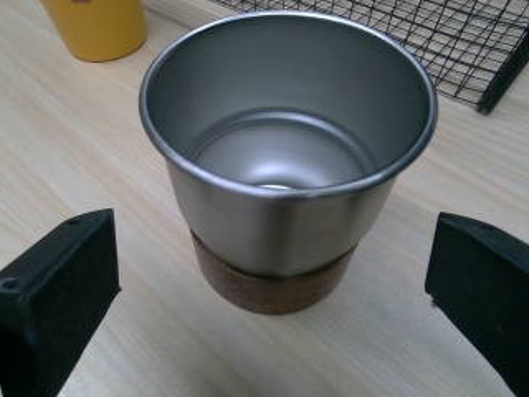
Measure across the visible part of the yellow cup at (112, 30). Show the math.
True size ~ 5.6 cm
Opposite edges: (58, 30), (144, 30)
Size in the image = 144 - 58 = 86 px
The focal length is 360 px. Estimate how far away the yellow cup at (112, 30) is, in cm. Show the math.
Distance from the camera = focal length * true size / size in the image = 360 * 5.6 / 86 = 23.4 cm
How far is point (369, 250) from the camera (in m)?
0.158
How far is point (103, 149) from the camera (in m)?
0.202
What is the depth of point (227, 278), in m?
0.128
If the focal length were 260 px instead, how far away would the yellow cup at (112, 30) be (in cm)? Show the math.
Distance from the camera = focal length * true size / size in the image = 260 * 5.6 / 86 = 16.9 cm
